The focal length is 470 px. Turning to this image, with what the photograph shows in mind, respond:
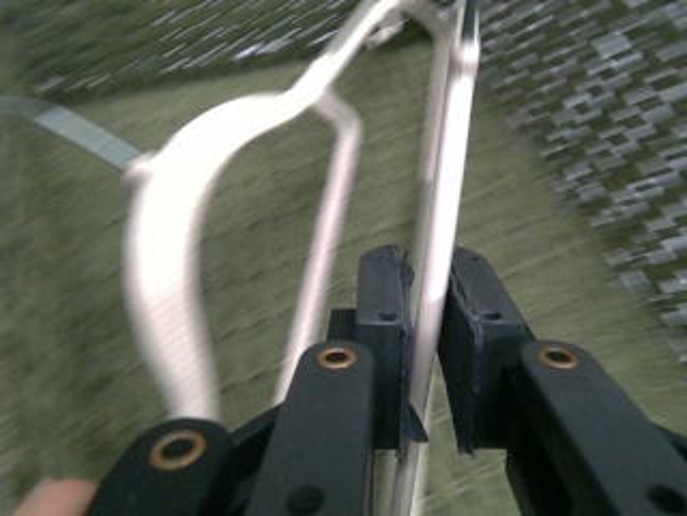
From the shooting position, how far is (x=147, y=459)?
0.183 feet

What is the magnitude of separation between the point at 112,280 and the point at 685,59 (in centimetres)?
25.6

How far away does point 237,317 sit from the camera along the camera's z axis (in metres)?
0.212

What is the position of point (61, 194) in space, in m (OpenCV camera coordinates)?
(-0.138, -0.031, 0.234)

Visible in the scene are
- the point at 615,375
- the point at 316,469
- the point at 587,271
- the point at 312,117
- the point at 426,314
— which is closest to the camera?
the point at 316,469

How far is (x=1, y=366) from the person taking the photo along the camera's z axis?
13.6 centimetres

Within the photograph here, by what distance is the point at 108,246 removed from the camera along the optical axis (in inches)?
8.85

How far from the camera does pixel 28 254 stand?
0.175 m

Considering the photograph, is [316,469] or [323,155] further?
[323,155]

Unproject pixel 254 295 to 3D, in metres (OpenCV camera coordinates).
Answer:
(-0.041, 0.017, 0.218)

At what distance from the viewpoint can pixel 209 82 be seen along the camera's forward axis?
275mm

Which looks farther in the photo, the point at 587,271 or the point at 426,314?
the point at 587,271

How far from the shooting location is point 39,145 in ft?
0.754

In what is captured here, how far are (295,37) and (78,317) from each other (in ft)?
0.643

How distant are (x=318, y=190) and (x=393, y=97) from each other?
0.083 meters

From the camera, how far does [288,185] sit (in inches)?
9.73

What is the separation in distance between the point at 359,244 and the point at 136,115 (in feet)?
0.471
